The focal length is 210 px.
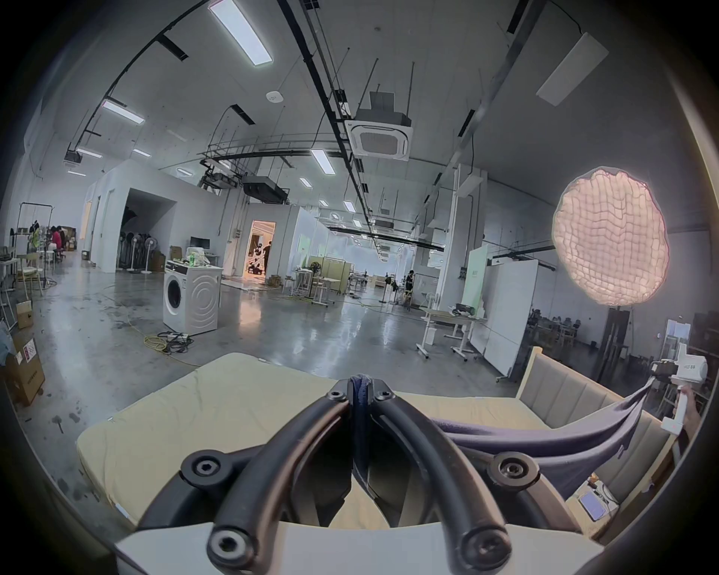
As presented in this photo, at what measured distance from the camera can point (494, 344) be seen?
10.161 ft

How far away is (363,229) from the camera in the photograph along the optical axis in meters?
7.891

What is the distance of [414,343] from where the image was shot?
12.985 feet

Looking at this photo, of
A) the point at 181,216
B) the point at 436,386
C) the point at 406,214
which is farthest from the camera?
the point at 406,214

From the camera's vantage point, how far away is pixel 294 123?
4916mm

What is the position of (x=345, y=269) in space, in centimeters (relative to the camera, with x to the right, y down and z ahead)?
(-51.2, -66.4, 739.6)

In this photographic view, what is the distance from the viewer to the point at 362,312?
6.018 meters

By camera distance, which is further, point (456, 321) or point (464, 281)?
point (464, 281)

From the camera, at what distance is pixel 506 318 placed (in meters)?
2.927

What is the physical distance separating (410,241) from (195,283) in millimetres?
6993

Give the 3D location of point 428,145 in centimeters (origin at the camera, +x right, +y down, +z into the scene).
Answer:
(203.7, -426.1, 522.5)

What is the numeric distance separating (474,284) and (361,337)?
254.9 centimetres

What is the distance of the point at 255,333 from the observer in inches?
111.31

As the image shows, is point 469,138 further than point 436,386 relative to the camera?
Yes

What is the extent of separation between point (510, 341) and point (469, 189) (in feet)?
11.121

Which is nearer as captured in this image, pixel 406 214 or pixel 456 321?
pixel 456 321

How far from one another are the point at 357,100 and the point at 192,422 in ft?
20.359

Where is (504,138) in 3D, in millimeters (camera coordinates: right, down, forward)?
(3666, -3785, 3667)

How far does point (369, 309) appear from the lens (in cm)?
679.1

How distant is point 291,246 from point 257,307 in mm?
3435

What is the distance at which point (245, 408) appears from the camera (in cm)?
73.3

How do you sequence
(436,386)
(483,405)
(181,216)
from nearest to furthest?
1. (483,405)
2. (436,386)
3. (181,216)

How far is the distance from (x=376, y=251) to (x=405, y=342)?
4.539 meters
